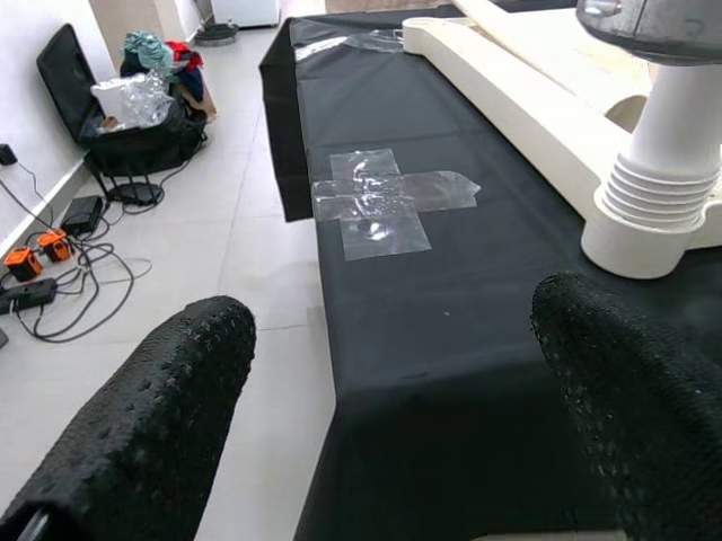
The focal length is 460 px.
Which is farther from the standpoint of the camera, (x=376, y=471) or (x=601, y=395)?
(x=376, y=471)

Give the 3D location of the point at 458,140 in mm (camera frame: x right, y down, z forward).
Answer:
(86, -120, 420)

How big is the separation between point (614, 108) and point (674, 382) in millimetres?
362

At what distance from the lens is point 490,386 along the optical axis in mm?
220

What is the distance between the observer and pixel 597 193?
0.884 ft

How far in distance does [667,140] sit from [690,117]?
0.013 meters

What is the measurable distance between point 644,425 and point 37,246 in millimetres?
1697

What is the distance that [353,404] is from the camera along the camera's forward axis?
0.718 ft

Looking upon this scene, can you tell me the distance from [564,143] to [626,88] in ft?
0.294

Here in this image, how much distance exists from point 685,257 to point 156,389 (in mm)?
304

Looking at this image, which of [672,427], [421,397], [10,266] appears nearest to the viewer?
[672,427]

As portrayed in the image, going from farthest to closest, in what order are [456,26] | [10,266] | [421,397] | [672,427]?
[10,266]
[456,26]
[421,397]
[672,427]

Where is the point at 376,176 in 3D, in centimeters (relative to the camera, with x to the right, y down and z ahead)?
(0.9, -7.7, 37.3)

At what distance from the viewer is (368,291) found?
0.267 meters

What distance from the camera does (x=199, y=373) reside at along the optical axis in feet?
0.239

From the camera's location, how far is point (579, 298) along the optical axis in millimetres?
85

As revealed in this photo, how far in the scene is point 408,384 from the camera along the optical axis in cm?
21.9

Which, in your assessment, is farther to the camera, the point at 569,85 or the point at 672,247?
the point at 569,85

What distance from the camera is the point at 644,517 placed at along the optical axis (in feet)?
0.214

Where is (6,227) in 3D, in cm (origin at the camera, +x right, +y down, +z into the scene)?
(-106.3, -12.8, 134.4)

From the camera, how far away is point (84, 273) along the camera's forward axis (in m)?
1.344
